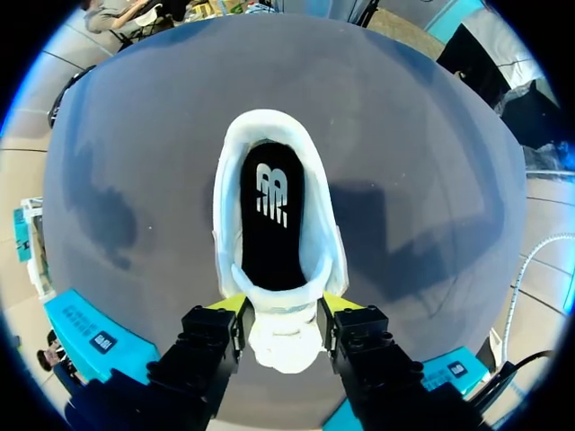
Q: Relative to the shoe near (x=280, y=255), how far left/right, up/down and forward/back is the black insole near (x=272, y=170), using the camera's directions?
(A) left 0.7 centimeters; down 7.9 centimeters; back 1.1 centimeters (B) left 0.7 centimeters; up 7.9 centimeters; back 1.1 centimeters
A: B
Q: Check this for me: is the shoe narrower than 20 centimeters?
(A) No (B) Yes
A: B
